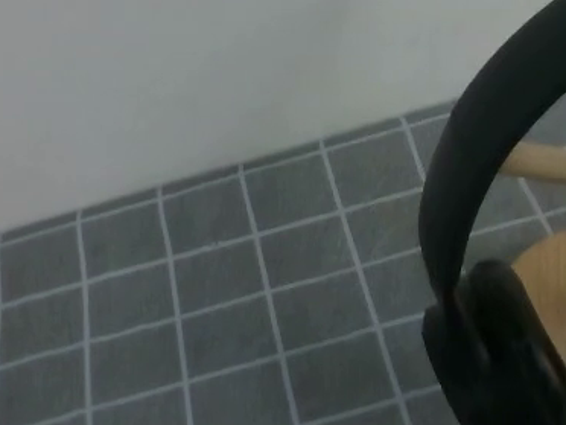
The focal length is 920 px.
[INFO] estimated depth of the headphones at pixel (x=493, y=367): 30.4 centimetres.
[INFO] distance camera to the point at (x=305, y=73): 50.6 centimetres.
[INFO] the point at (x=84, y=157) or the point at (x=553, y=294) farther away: The point at (x=84, y=157).
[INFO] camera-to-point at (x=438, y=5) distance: 48.9 centimetres.
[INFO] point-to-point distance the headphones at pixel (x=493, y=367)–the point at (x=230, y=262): 21.7 centimetres.
